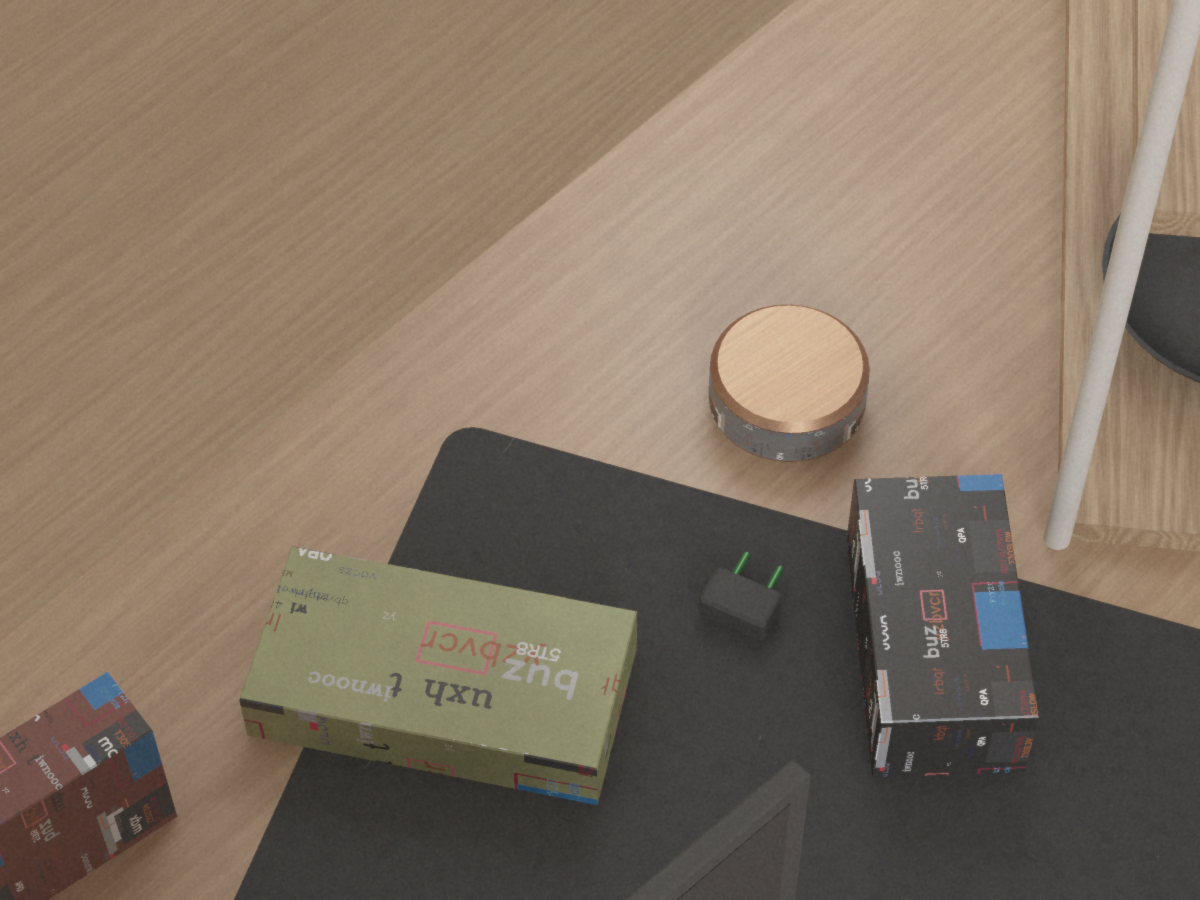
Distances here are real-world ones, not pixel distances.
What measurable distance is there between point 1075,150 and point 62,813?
0.687 meters

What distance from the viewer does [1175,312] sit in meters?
1.476

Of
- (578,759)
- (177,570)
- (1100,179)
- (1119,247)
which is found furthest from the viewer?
(1100,179)

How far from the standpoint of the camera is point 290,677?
1.327m

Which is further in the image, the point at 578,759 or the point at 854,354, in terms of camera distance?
the point at 854,354

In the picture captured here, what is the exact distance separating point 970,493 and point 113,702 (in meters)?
0.436

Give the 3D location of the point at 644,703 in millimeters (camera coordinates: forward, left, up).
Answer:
(1361, -22, -127)

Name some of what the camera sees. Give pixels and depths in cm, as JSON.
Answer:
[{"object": "box", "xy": [441, 674], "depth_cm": 132.8}]

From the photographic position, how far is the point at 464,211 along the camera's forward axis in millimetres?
2766

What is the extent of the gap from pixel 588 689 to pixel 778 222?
34.5cm

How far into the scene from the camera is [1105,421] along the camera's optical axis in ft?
4.722

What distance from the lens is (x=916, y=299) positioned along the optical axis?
1507 millimetres

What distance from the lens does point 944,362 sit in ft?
4.863

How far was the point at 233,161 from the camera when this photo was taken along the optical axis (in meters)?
2.806

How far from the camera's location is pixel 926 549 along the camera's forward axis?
1346 millimetres

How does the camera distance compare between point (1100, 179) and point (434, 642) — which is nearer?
point (434, 642)

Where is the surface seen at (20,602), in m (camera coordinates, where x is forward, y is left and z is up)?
(2.502, 0.535, -0.141)

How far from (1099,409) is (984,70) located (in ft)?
1.177
